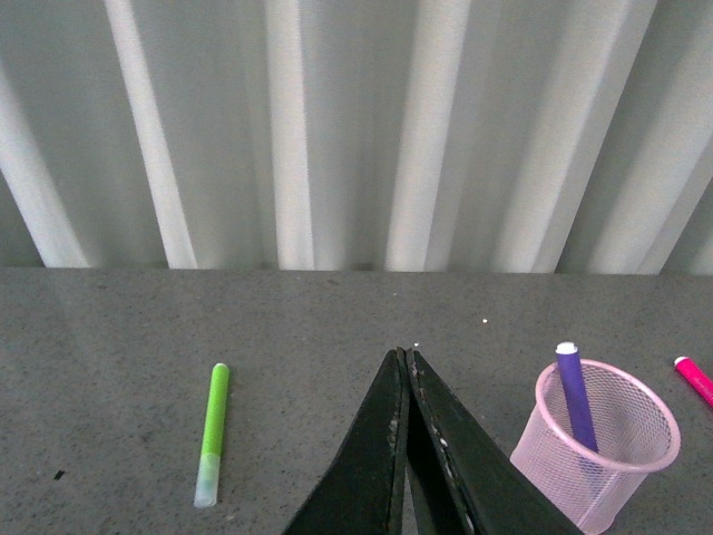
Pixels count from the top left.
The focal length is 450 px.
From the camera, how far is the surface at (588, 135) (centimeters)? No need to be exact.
approximately 51 centimeters
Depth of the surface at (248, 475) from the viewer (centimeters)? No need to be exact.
approximately 35 centimeters
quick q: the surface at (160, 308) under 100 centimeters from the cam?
yes
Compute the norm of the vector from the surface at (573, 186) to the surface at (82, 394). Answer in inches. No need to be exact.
approximately 23 inches
